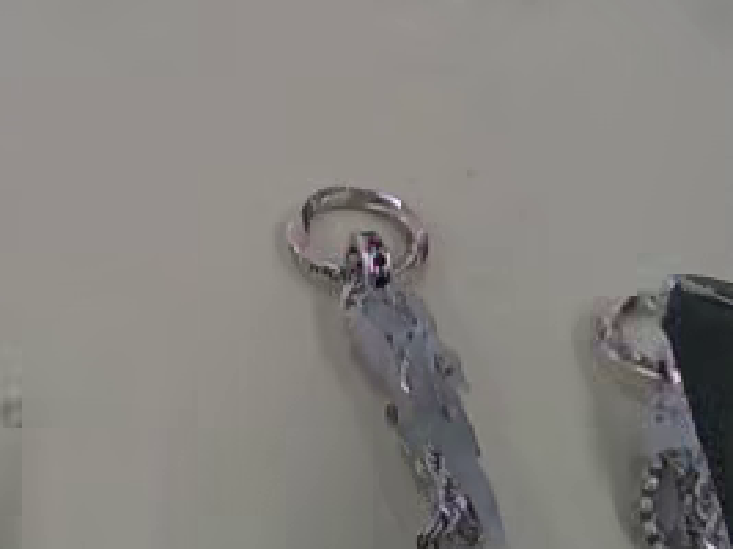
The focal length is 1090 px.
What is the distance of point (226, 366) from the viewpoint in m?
0.147

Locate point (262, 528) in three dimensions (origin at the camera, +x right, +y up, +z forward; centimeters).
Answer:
(-1.3, -3.1, 13.4)

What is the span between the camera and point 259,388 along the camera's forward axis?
146mm

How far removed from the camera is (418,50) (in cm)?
19.8

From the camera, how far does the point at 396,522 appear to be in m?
0.138

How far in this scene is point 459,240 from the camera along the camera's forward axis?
169mm

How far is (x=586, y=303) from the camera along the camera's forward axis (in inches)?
6.51

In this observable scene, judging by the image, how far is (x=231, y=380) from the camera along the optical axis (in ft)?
0.480

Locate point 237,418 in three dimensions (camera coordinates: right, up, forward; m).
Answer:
(-0.017, -0.019, 0.143)

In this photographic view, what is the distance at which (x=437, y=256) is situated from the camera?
0.547ft

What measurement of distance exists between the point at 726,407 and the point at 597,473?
0.177 feet

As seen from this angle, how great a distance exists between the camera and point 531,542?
14.0cm

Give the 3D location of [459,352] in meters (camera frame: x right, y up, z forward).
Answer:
(0.012, -0.011, 0.156)

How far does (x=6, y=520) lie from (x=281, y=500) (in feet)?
0.111
